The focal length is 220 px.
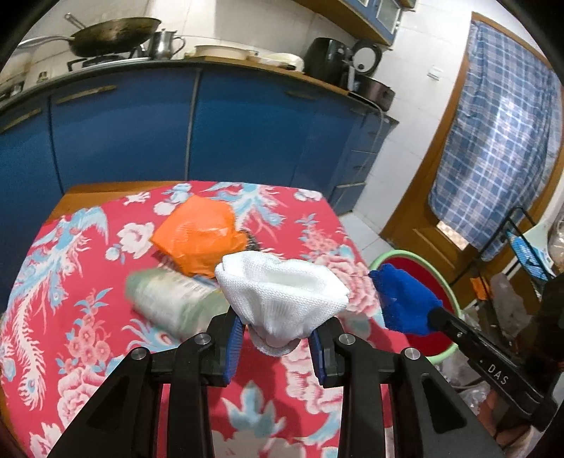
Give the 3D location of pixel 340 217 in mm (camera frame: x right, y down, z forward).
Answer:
(455, -169, 1516)

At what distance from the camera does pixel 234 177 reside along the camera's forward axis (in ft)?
2.36

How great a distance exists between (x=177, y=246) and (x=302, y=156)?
0.75 m

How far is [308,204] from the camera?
43.1cm

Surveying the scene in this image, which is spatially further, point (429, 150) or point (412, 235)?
point (412, 235)

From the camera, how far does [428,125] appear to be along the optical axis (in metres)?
0.96

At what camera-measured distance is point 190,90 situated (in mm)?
417

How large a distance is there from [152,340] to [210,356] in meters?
0.16

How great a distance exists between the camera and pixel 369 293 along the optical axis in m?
0.29

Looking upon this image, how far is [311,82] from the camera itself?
0.59 metres

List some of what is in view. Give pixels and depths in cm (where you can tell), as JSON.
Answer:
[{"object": "orange plastic bag", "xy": [197, 240], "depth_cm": 23.6}, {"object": "pale green bottle", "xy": [173, 299], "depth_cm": 16.5}, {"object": "table", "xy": [88, 282]}, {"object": "white knitted cloth", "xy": [282, 296], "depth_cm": 8.0}, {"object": "checked curtain", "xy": [501, 130]}, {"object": "blue cabinets", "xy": [247, 130], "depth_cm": 61.7}]

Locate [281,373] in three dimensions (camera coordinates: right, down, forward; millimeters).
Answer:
(4, 132, 187)

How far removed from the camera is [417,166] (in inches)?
44.11

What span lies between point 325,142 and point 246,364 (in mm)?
919

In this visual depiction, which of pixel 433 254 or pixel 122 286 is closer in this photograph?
pixel 122 286

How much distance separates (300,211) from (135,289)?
0.31 m

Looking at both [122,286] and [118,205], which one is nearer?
[122,286]

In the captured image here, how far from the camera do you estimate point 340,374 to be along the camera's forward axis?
6.4 cm
